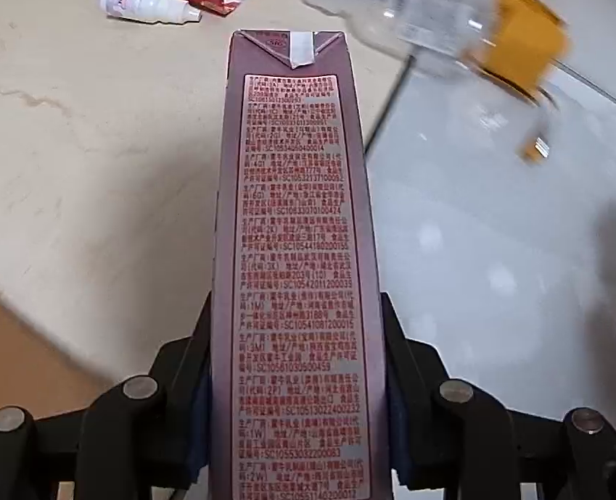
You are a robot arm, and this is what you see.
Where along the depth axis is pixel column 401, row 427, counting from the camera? approx. 7.3 cm
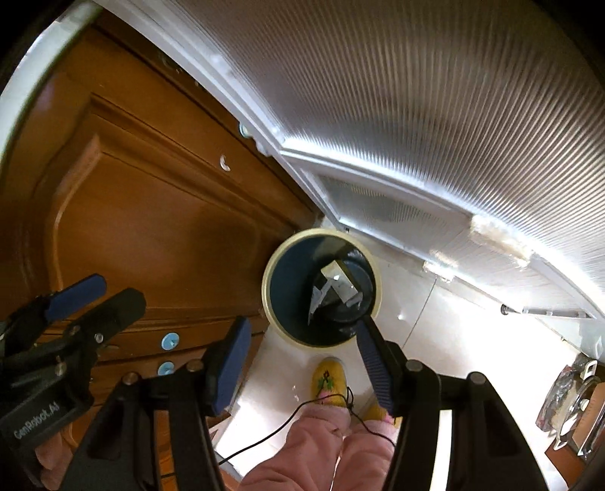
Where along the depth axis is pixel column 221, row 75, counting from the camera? approx. 14.0 cm
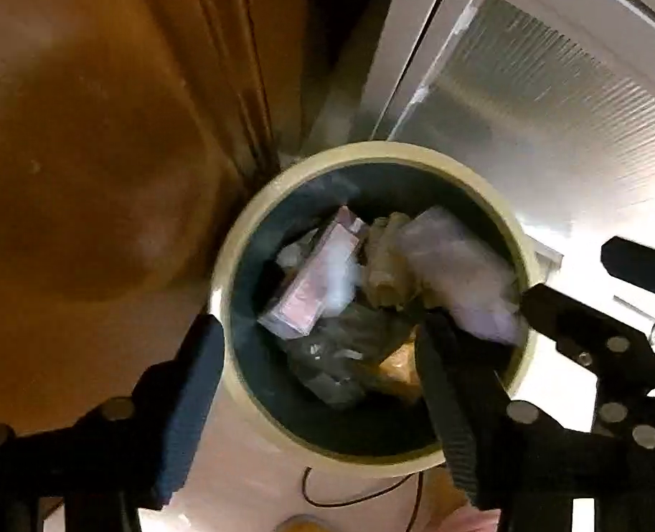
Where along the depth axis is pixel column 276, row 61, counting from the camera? approx. 22.5 cm
